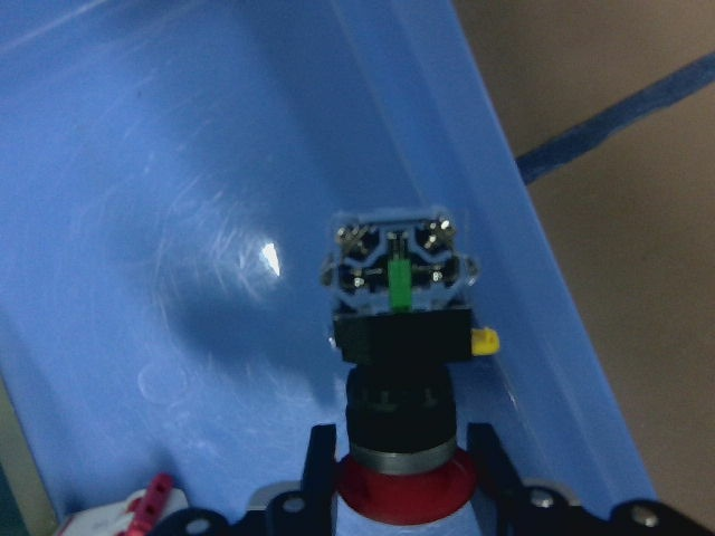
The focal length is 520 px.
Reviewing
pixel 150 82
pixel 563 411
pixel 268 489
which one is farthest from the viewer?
pixel 563 411

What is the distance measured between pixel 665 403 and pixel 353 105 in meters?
0.170

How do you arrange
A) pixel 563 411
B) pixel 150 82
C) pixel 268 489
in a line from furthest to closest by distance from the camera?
pixel 563 411 > pixel 150 82 > pixel 268 489

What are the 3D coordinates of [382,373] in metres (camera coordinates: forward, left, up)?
(0.127, -0.005, -0.026)

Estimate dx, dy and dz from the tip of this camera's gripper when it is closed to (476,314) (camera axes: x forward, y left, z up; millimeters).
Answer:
(30, -30, 41)

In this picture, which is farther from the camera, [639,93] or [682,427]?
[682,427]

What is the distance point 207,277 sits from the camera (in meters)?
0.179

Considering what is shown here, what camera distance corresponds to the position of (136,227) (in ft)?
0.571

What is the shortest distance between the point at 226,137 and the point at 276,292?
55mm

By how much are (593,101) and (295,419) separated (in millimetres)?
158

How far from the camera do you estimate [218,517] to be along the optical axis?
107mm

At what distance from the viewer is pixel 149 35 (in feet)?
0.534

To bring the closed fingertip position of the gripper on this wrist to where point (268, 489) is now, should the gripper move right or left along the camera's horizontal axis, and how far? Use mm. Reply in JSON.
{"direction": "left", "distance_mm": 34}

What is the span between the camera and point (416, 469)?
0.127m

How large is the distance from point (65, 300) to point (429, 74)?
0.479 feet

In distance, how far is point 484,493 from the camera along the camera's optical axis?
0.135m

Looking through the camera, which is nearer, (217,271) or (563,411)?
(217,271)

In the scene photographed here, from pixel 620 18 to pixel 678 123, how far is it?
44mm

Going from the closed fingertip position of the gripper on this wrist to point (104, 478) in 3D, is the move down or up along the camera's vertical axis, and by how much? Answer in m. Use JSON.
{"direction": "down", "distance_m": 0.019}

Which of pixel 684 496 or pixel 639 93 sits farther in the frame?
pixel 684 496

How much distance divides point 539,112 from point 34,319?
0.190 m

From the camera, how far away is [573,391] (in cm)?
20.0

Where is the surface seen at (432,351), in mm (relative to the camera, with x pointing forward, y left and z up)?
(125, -17, -20)

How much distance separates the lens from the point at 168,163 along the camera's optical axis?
17.1cm

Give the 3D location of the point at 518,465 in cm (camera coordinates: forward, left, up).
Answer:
(20.0, -6.1, -7.7)

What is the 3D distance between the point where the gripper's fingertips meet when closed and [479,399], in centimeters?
4.9

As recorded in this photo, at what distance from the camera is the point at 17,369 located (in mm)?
179
